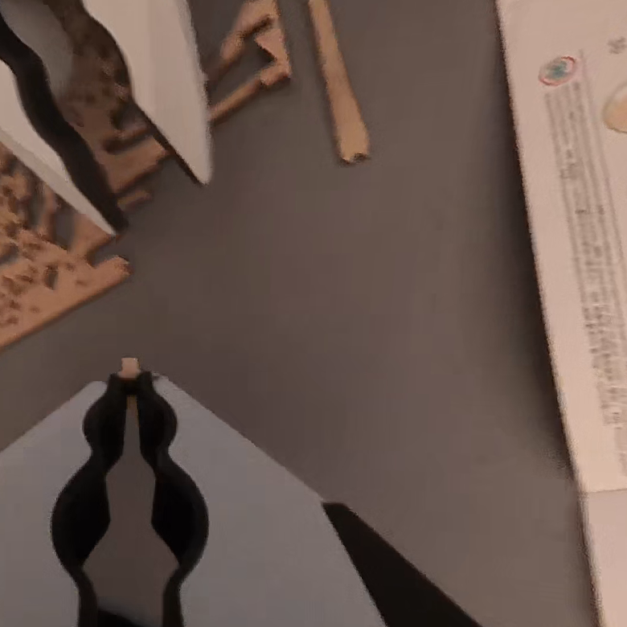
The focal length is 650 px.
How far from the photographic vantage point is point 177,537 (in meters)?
0.100

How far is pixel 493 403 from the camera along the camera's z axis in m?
0.194

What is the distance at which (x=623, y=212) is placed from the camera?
0.591 ft

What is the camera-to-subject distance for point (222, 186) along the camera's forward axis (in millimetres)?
248

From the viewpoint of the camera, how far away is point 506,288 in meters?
0.200

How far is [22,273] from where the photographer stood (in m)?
0.280

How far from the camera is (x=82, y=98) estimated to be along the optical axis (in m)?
0.284

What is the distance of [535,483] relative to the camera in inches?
7.27
